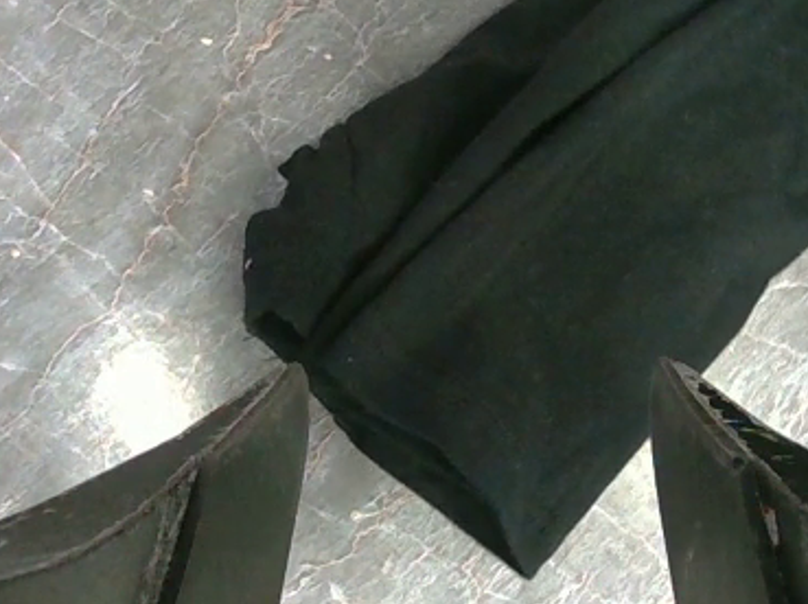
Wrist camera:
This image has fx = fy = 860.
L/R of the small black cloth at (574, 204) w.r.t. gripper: Right
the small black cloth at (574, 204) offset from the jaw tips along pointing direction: 70 millimetres
